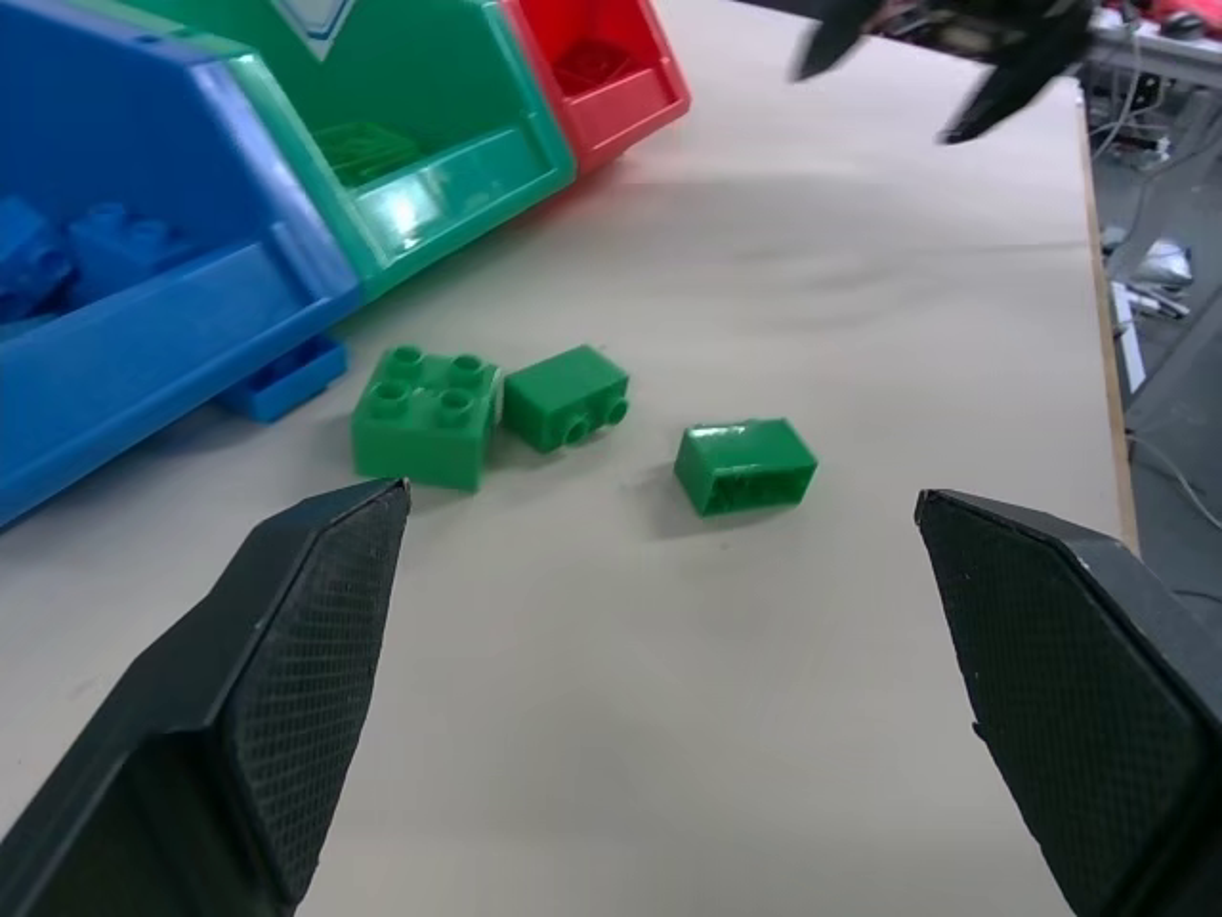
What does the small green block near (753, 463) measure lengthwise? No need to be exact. approx. 4 cm
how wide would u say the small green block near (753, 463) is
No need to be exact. approx. 2 cm
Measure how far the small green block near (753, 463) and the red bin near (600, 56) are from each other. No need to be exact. approx. 26 cm
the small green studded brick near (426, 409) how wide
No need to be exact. approx. 3 cm
